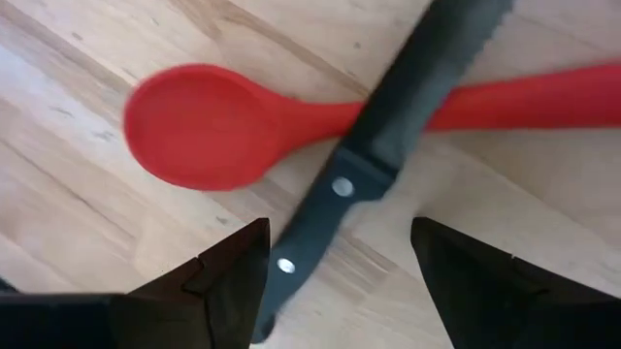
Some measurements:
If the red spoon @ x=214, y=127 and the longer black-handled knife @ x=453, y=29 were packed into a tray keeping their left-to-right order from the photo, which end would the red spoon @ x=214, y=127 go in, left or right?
Left.

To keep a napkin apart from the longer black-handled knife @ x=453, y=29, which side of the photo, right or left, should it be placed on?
Left.

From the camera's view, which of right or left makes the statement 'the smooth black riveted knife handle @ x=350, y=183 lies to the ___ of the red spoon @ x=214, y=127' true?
Right.

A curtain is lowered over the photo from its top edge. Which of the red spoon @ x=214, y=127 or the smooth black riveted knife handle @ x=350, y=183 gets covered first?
The red spoon.

